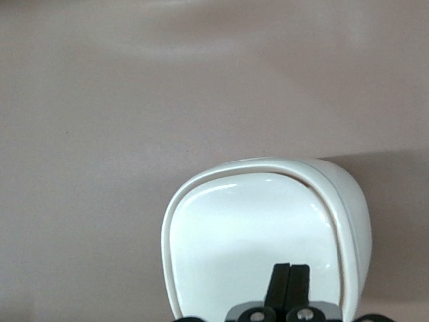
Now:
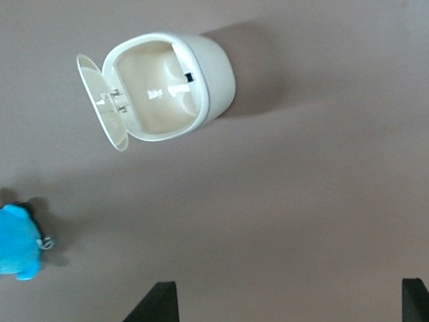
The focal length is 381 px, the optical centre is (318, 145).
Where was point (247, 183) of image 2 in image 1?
out of view
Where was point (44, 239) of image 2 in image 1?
out of view
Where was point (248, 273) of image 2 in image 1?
out of view
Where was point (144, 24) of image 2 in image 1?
[241, 128]
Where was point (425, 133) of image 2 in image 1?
out of view
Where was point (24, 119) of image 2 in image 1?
[35, 230]
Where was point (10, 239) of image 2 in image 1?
out of view
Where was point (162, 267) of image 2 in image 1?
out of view
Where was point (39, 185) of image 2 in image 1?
out of view
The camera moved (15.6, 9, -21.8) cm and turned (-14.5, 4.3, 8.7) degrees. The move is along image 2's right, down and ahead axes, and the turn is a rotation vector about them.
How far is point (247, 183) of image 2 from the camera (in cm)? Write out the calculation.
Match in image 1: out of view, so can't triangulate
Depth ≈ 64.3 cm
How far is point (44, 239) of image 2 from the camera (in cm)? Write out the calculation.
Match in image 1: out of view, so can't triangulate
Depth ≈ 73.9 cm
